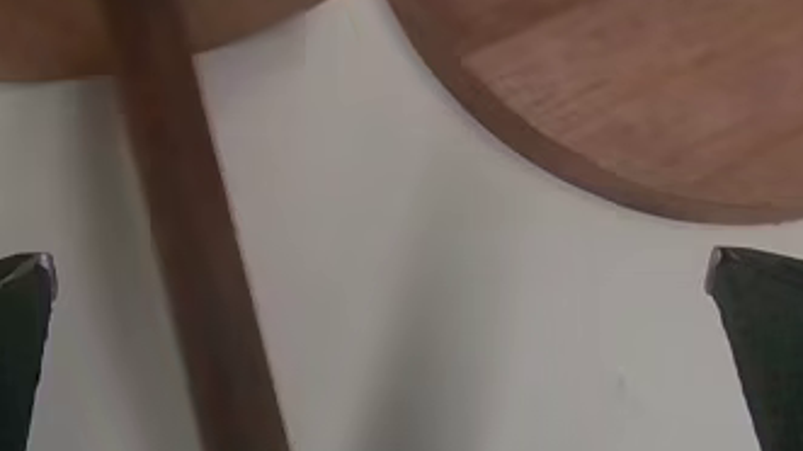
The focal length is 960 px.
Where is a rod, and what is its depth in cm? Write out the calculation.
Pixel: (217, 386)
Edge pixels: (187, 380), (267, 360)
Apparent size = √((267 − 187)² + (380 − 360)²) = 82 px
Physical size ≈ 1.1 cm
Depth = focal length × physical size ÷ apparent size = 960 × 1.1 ÷ 82 = 12.9 cm
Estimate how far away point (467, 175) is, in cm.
18.1
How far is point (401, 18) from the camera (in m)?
0.187
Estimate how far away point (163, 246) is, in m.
0.133
